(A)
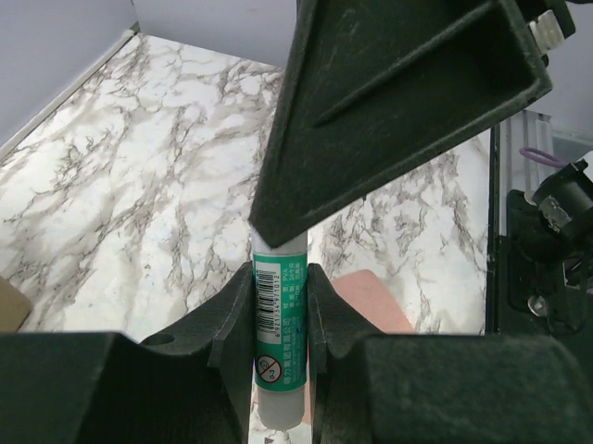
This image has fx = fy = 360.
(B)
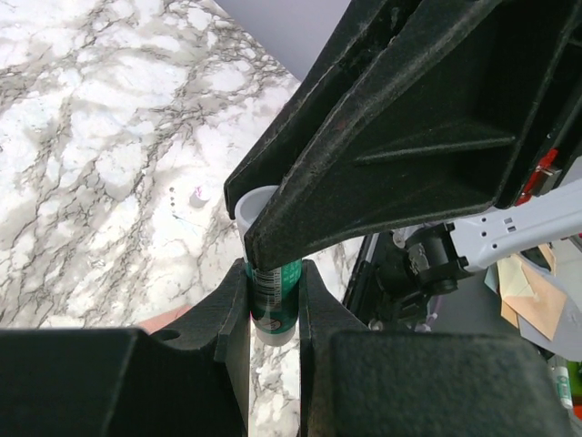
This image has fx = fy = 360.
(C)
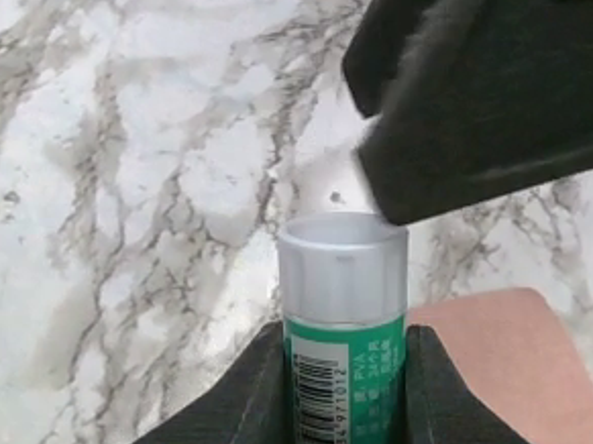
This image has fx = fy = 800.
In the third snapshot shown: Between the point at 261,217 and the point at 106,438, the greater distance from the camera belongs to the point at 261,217.
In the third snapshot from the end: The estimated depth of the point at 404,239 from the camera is 19.7 in.
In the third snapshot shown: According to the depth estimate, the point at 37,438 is 14.4 in from the camera.
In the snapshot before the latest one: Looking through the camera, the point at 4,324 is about 11.4 in away.
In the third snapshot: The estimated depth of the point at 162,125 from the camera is 17.9 in.
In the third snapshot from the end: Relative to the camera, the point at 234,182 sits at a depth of 21.0 in.
